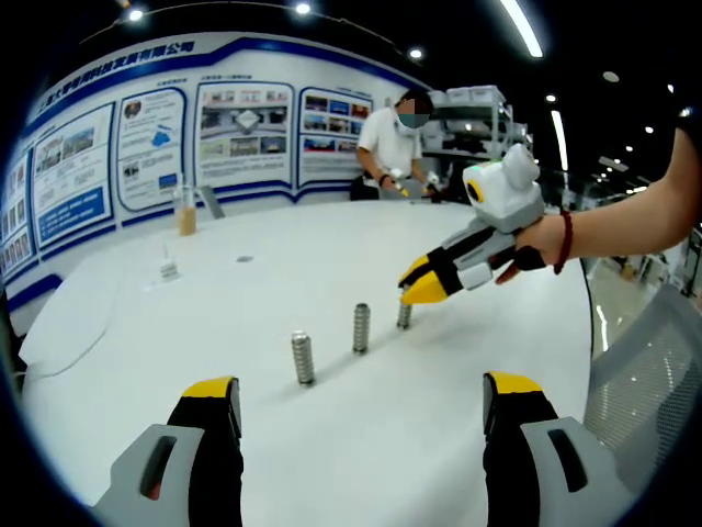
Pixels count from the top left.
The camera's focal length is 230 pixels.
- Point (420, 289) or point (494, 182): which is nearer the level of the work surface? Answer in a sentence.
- Point (420, 289) is lower.
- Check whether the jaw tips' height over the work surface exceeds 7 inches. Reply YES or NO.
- NO
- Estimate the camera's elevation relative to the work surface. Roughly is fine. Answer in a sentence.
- The camera is at 7 inches.
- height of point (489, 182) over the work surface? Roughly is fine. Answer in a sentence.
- It's 7 inches up.
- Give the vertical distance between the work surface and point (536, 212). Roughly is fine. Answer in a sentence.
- Its height is 6 inches.
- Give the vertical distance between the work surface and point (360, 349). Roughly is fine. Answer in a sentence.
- It's 0 inches up.
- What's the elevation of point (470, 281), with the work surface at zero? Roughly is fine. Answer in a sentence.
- Its height is 3 inches.
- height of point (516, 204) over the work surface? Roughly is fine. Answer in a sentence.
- Its height is 7 inches.
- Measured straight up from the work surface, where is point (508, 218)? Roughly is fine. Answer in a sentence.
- It's 6 inches up.
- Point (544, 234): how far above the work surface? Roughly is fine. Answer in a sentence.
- Its height is 6 inches.
